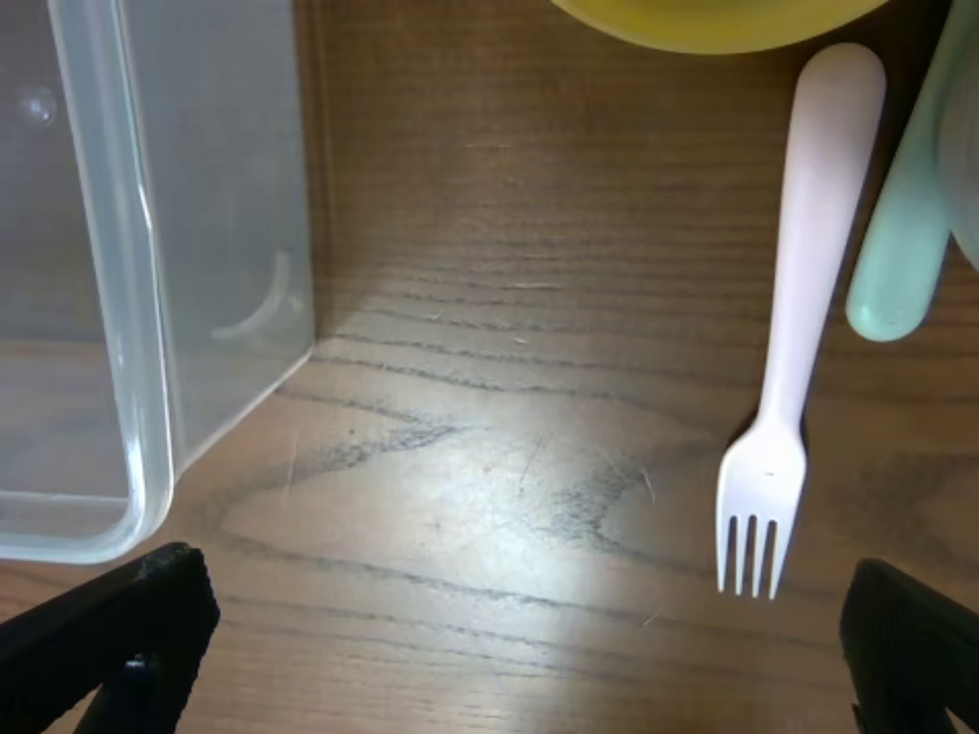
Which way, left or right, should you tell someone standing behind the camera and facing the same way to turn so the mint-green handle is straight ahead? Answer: right
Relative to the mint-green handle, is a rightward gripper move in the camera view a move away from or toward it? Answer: toward
